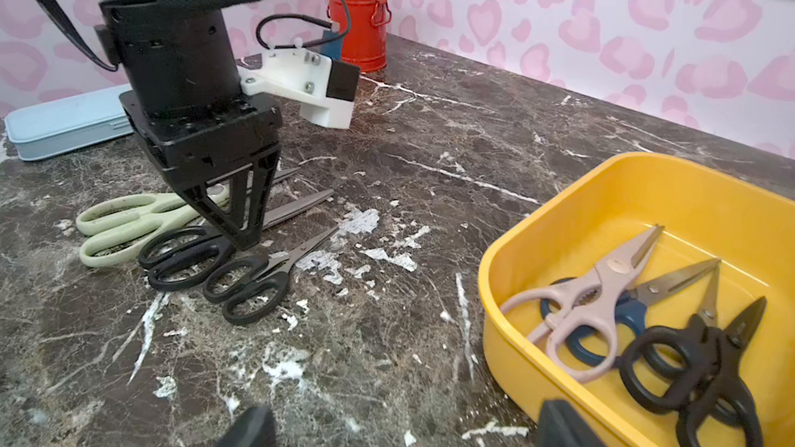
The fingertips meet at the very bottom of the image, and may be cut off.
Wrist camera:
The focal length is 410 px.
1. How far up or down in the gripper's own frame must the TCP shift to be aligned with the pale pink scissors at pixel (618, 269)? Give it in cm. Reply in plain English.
The up/down offset of the pale pink scissors at pixel (618, 269) from the tool axis, in the gripper's own frame, is 9.0 centimeters down.
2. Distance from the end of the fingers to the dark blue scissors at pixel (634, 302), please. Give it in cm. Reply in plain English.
The distance separating the dark blue scissors at pixel (634, 302) from the fingertips is 25.4 centimeters.
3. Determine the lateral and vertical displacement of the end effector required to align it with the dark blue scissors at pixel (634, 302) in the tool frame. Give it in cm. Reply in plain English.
The in-plane displacement from the gripper axis to the dark blue scissors at pixel (634, 302) amounts to 16.4 centimeters to the right and 10.2 centimeters down.
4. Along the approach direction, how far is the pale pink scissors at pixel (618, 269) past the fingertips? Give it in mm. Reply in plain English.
The pale pink scissors at pixel (618, 269) lies ahead of the gripper tips, along the gripper axis, by 183 millimeters.
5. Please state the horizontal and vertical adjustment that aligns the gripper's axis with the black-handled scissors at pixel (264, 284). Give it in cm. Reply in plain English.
To center the black-handled scissors at pixel (264, 284) on the tool axis, the gripper moves 10.2 centimeters to the left and 10.2 centimeters down.
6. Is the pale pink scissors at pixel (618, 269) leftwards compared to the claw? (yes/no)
No
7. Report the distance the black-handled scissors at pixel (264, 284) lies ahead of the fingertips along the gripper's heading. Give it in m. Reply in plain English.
For the fingertips to be even with the black-handled scissors at pixel (264, 284), the arm must advance 0.180 meters.
